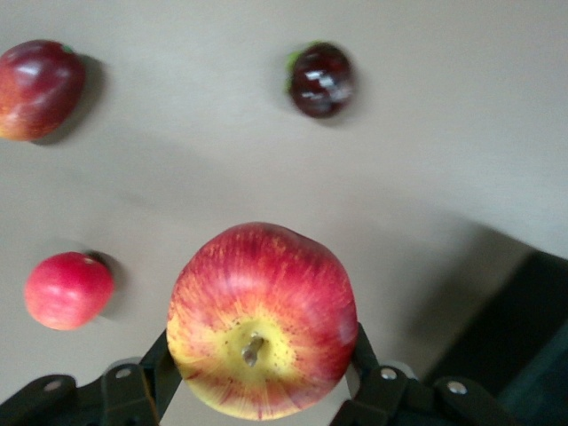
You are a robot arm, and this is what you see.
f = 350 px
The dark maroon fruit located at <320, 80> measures 56 mm across.
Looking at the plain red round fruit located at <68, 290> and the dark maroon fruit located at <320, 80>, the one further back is the plain red round fruit.
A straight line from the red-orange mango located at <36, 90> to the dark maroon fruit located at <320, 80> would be 257 mm long.
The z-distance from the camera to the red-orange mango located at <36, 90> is 310 mm.
